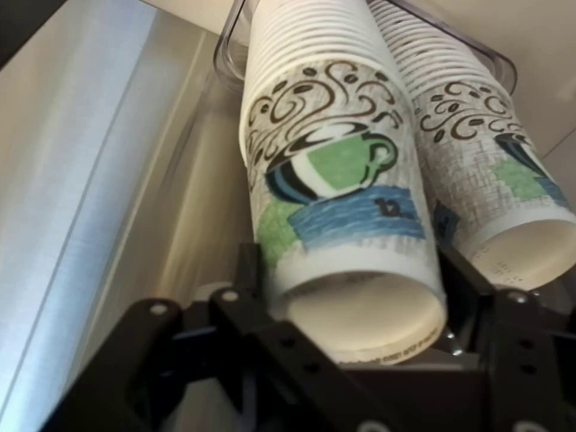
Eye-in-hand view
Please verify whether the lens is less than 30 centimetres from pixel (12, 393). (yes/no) Yes
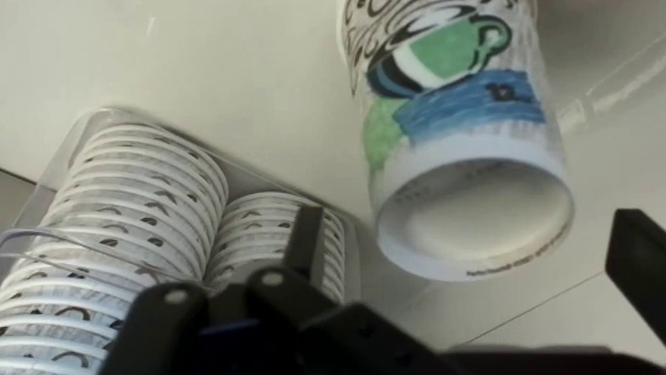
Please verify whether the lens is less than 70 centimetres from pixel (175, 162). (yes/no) Yes
